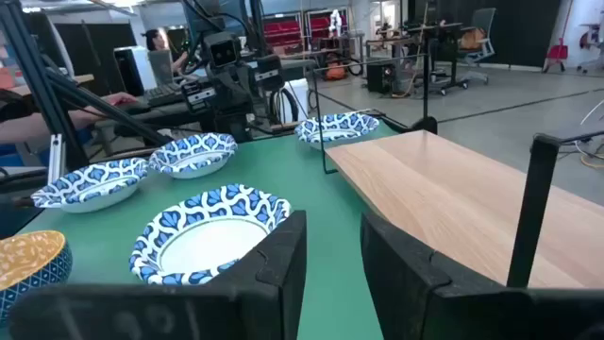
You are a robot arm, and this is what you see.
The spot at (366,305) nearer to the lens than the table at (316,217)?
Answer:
Yep.
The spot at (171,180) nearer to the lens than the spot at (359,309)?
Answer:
Nope.
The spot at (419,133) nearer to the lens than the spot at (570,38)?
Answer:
Yep.
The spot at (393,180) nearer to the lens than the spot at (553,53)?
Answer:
Yep.
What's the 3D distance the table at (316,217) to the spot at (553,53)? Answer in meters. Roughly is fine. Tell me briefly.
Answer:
They're about 6.24 m apart.
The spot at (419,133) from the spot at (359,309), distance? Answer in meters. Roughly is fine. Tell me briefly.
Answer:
Roughly 0.37 m in a straight line.
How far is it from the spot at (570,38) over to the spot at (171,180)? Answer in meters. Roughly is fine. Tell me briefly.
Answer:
They're about 6.30 m apart.
